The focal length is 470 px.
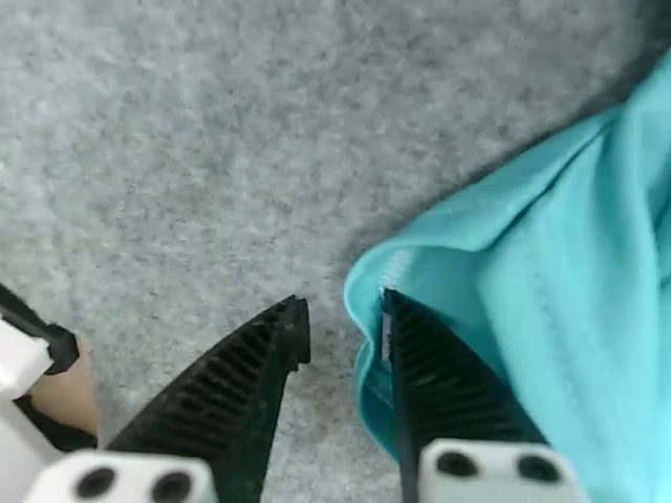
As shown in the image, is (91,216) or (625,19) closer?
(625,19)

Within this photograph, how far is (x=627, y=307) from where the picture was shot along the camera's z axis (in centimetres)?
10.3

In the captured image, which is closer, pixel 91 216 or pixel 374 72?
pixel 374 72

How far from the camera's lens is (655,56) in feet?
0.285

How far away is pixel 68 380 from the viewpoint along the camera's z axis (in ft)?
0.506

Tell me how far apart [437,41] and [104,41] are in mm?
68

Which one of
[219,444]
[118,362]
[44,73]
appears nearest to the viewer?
[219,444]

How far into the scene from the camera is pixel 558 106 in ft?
0.308

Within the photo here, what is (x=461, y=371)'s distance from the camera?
9.6cm

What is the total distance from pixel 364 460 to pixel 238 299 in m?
0.070

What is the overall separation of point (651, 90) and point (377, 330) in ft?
0.248

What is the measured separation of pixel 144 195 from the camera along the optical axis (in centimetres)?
11.7

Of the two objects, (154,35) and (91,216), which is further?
(91,216)

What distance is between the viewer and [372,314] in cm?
11.8

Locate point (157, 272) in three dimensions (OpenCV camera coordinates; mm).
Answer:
(-46, 7, 128)

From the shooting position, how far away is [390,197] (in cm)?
10.8

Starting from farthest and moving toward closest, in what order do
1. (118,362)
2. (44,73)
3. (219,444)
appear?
(118,362)
(44,73)
(219,444)

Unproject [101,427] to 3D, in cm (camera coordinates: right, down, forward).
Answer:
(-7.8, 6.2, 16.4)

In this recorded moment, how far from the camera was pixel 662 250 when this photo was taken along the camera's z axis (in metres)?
0.100

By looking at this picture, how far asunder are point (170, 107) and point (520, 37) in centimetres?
7.3

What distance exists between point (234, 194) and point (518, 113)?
6.5 centimetres

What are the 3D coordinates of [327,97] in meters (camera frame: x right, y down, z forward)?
(0.000, -0.031, 0.099)
